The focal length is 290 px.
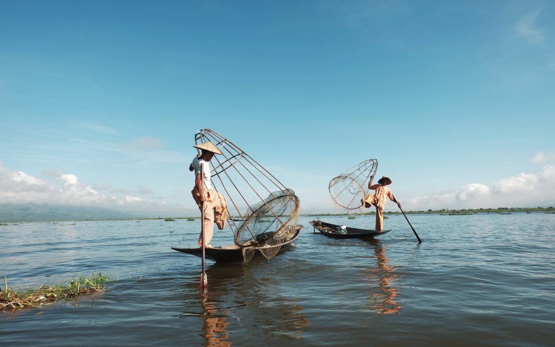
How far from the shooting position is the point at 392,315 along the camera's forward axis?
13.8 ft

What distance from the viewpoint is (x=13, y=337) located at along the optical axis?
3.77 metres

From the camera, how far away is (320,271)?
7.42 m

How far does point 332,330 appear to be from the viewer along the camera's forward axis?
3.77m

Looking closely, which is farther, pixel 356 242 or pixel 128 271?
pixel 356 242

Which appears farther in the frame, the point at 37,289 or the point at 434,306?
the point at 37,289

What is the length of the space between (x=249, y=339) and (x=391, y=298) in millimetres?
2669

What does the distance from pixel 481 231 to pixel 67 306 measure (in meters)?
19.9

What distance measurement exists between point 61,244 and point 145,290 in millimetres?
12915

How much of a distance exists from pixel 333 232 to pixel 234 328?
12.6 m

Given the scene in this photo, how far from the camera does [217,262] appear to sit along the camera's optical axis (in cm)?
898

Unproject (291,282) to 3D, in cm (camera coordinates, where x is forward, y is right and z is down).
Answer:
(647, 30, 243)

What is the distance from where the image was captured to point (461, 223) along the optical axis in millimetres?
24219

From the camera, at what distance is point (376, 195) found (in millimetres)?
13289

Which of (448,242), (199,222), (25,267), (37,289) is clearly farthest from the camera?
(199,222)

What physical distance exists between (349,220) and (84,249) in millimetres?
35920

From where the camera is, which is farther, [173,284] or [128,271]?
[128,271]

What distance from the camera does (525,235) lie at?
559 inches

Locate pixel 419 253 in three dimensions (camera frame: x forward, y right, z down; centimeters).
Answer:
(980, 476, 268)

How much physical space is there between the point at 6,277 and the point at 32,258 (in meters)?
3.95

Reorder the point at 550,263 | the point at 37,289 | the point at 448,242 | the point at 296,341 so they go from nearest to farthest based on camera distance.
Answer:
the point at 296,341
the point at 37,289
the point at 550,263
the point at 448,242

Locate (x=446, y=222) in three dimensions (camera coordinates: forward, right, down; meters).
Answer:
(26.58, 15.38, 4.49)

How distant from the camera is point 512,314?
4.17 m
